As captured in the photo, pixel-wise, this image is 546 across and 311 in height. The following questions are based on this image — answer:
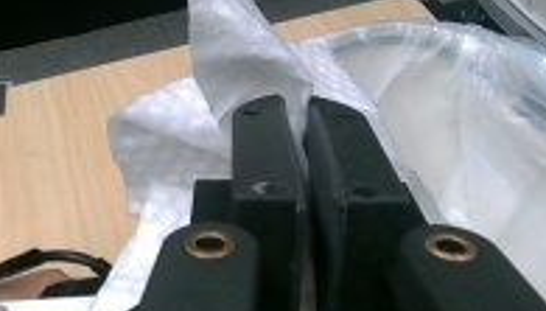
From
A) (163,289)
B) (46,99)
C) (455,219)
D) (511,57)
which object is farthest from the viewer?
(46,99)

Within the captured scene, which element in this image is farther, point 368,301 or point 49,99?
point 49,99

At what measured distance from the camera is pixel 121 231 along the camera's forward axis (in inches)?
20.65

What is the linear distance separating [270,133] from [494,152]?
0.273 metres

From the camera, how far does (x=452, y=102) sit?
35.4cm

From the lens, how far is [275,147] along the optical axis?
0.090 meters

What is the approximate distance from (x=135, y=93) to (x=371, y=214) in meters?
0.577

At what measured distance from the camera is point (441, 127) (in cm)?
37.1

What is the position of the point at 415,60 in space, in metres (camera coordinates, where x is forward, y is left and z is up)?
(0.347, -0.080, 0.054)

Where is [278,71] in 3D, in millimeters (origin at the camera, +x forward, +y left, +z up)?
(113, -1, 16)

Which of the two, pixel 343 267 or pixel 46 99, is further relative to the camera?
pixel 46 99

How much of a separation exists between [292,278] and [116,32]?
1.616m

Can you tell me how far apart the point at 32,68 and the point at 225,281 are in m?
1.590

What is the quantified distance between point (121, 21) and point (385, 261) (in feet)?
4.797

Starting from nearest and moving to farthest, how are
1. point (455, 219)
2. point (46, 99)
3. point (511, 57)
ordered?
point (511, 57), point (455, 219), point (46, 99)

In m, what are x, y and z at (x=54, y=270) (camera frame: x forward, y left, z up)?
(0.389, 0.141, -0.073)

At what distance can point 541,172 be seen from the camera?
0.322 metres

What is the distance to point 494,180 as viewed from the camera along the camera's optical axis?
34.9 cm

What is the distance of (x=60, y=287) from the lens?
341 mm

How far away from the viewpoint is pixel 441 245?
0.073 meters

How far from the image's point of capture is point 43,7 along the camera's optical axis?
4.343ft

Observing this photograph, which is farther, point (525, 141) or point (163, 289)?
point (525, 141)
